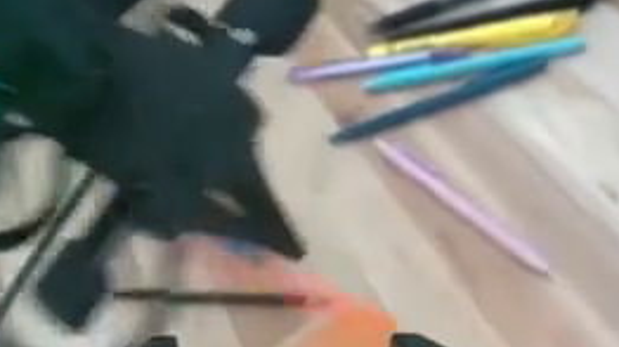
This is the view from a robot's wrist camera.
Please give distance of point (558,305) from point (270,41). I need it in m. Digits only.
0.21
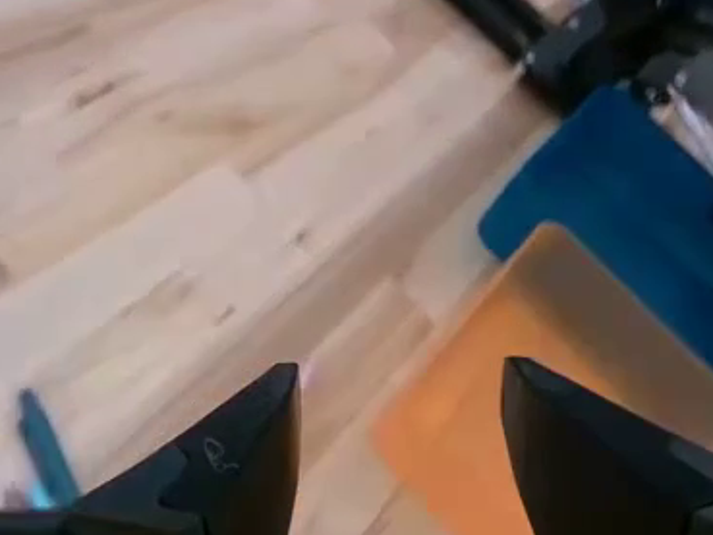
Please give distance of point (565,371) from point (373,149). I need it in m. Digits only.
0.21
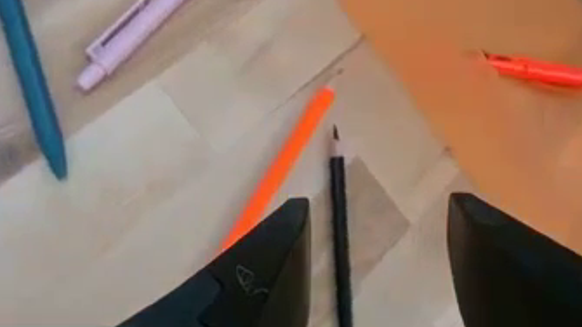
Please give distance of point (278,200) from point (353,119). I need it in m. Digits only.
0.06
